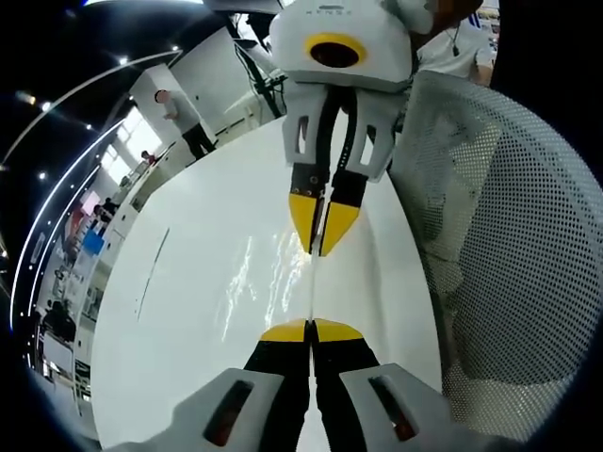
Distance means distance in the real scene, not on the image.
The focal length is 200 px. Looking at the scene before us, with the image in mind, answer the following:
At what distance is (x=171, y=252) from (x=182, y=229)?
0.247 feet

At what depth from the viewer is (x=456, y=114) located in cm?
13.7

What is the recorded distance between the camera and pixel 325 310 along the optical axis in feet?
0.665

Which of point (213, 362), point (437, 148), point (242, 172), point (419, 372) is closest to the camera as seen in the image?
point (419, 372)

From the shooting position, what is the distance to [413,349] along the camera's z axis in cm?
14.0

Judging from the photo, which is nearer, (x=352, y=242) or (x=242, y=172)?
(x=352, y=242)

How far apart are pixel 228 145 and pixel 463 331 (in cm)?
90.0

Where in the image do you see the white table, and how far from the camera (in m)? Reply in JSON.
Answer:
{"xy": [188, 282], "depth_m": 0.317}

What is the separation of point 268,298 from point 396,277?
15.6 centimetres

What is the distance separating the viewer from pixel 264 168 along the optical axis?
1.505ft

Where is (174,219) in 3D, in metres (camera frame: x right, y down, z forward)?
(-0.411, -0.020, 0.524)

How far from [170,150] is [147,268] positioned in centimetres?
298.5

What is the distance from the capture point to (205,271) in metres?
0.317

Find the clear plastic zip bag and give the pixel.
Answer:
[312,287]

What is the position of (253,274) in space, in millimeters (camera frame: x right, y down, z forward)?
(-75, 68, 272)

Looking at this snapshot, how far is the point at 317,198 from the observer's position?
151 millimetres

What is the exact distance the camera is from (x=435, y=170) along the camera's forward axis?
18.6 centimetres

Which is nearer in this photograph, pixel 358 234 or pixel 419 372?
pixel 419 372

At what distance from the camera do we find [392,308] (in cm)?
17.5
